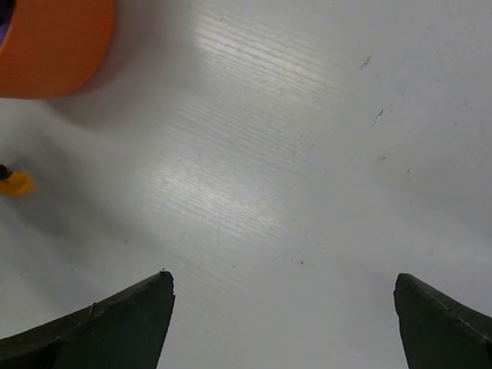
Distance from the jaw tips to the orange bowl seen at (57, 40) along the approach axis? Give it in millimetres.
about 171 millimetres

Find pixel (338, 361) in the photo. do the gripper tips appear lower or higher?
higher

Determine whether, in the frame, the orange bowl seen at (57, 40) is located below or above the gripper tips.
above

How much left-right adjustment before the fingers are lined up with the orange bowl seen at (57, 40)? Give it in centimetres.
15.0 centimetres to the left

